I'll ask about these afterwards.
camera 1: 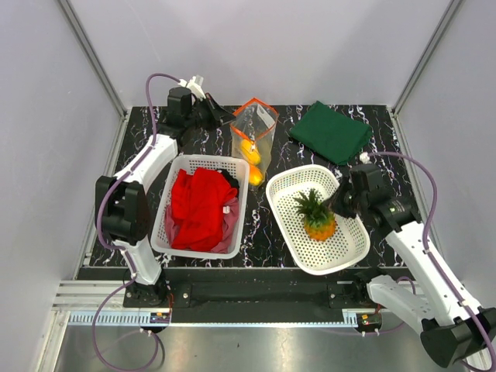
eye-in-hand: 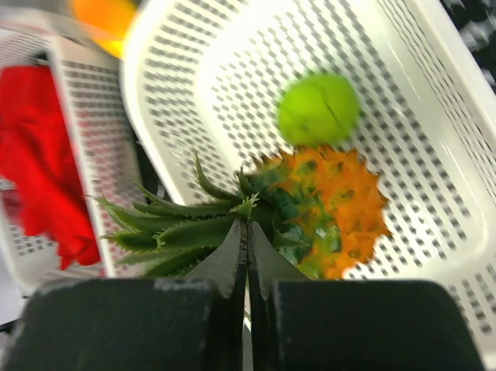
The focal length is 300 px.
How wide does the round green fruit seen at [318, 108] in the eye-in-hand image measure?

0.066 m

